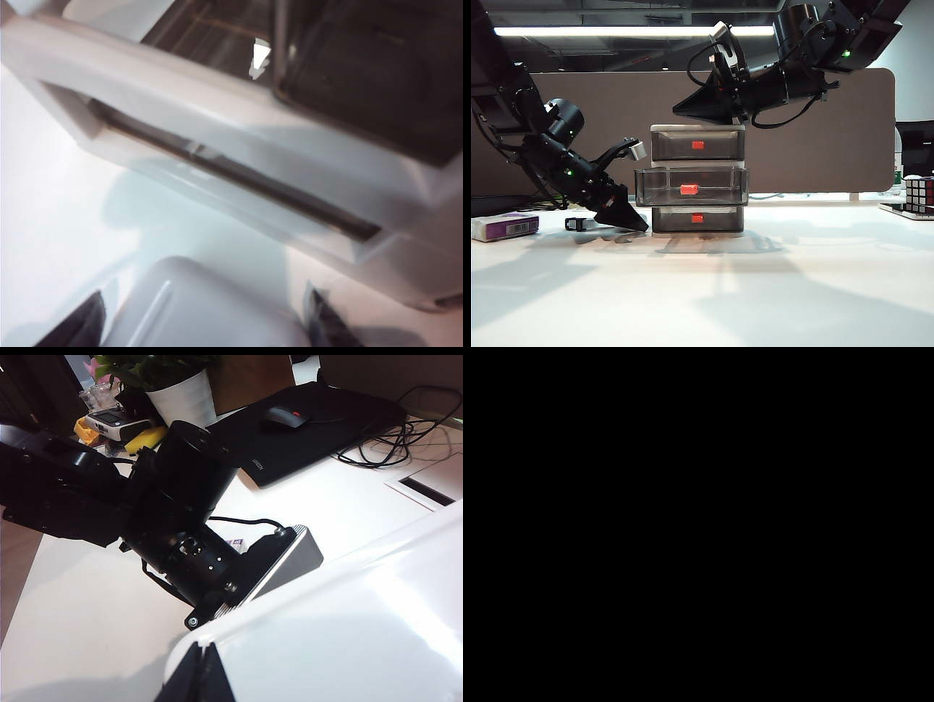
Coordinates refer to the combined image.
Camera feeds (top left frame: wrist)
(1) how much distance between gripper fingers and the earphone case at 210,307
[centimetres]
Solution: 1.4 centimetres.
